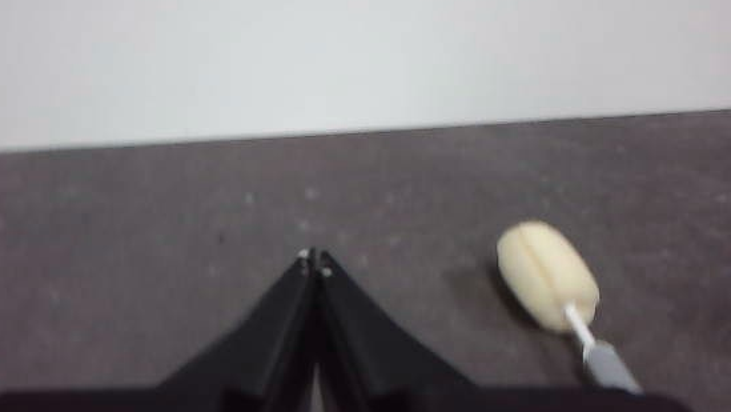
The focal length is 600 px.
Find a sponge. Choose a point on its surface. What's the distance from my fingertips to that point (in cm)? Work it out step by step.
Where the fingertips would meet: pixel (319, 295), depth ≈ 12.3 cm
Sponge: pixel (542, 268), depth ≈ 41.1 cm
Ahead = object depth - fingertip depth = 41.1 - 12.3 = 28.8 cm
Right of the fingertips ≈ 15.3 cm
Down from the fingertips ≈ 5.1 cm
Distance = √(ahead² + right² + down²) = √(28.8² + 15.3² + 5.1²) = 33.0 cm
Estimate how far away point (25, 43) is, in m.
0.70
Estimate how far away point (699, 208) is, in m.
0.58
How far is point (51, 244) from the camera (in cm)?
52.8
